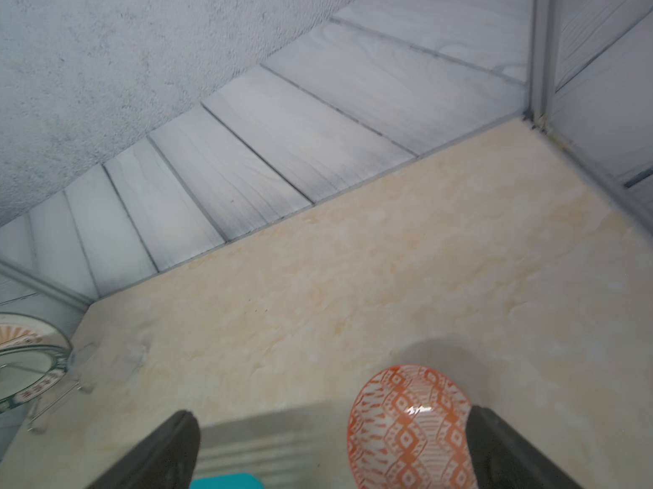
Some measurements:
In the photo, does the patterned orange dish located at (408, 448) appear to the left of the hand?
nope

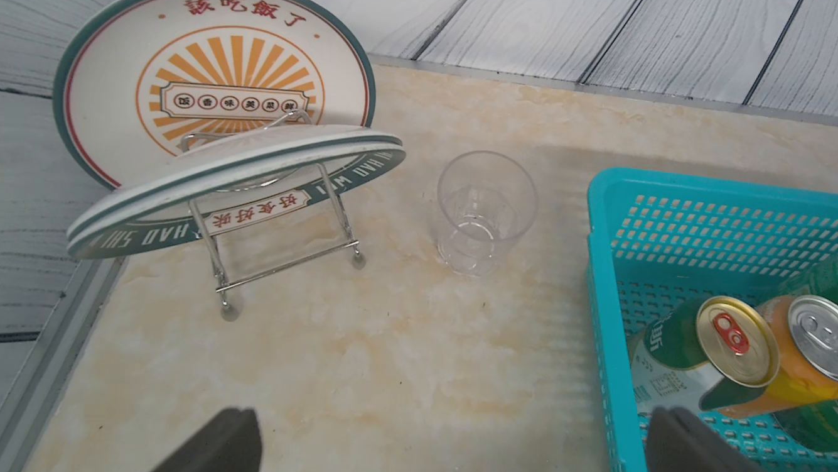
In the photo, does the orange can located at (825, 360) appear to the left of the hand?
nope

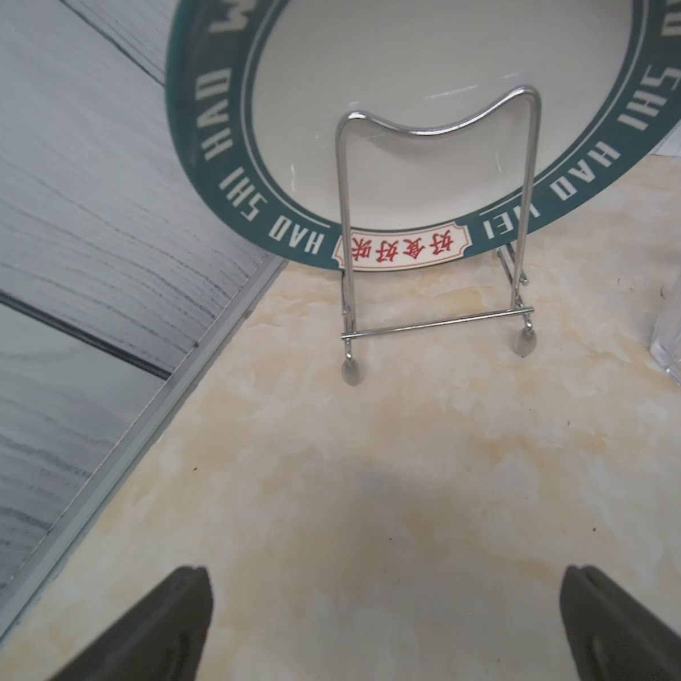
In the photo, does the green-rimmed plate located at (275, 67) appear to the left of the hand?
yep

